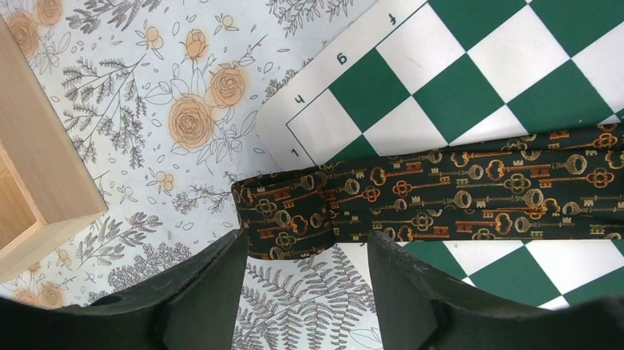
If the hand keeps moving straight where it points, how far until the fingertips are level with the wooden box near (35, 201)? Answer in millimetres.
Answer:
72 millimetres
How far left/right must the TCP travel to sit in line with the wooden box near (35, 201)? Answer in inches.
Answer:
left: 7.7 inches
